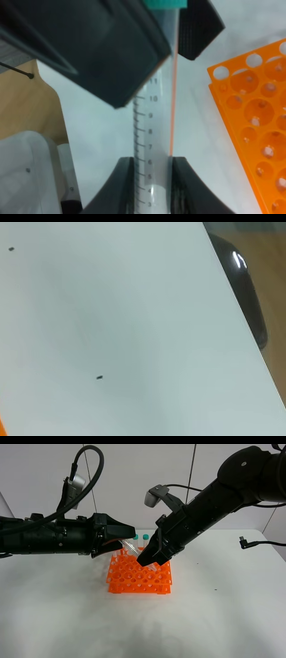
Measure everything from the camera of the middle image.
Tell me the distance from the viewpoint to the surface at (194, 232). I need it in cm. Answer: 73.0 cm
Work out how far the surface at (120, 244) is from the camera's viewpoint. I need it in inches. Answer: 23.5 in
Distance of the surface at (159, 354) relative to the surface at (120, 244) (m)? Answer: 0.120 m
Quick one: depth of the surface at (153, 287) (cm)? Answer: 61.2 cm
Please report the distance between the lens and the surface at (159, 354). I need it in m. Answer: 0.577 m
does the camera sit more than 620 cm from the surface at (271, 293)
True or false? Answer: false
